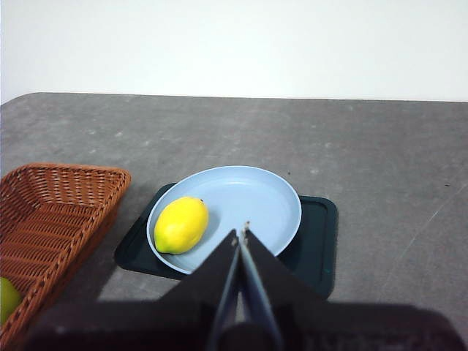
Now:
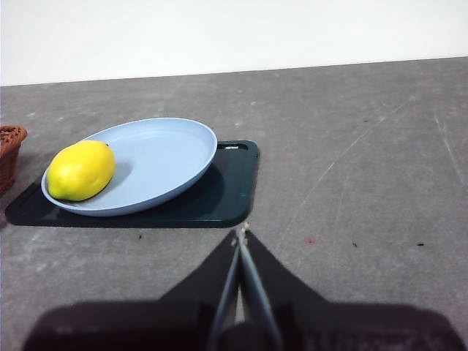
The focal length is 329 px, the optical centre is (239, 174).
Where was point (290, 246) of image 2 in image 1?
hidden
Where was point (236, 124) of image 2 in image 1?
[312, 172]
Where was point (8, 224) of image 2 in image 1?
[117, 267]
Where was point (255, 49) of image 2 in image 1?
[331, 79]
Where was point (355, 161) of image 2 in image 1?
[436, 239]
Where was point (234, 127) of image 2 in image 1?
[310, 176]
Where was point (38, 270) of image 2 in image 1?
hidden
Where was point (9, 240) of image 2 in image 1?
[121, 285]
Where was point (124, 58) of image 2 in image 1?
[201, 78]
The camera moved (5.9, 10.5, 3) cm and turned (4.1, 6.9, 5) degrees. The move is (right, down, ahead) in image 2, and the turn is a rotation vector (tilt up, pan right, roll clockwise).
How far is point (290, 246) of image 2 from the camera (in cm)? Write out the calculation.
In image 1: hidden, so can't triangulate
Depth ≈ 28.8 cm
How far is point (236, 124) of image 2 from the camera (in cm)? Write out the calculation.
In image 1: (312, 172)
Lens distortion: small
Without the rotation = (312, 172) rotated by (-4.1, -6.9, -5) degrees = (272, 191)
Parallax in y = 191 − 124 = 67 px
Pixels from centre = 191 − 174 = 17 px
Depth = (focal length × move down − pixels from centre × move ahead) ÷ parallax = (329 × 10.5 − 17 × 3) ÷ 67 = (3454.5 − 51) ÷ 67 = 3403.5 ÷ 67 = 50.8 cm
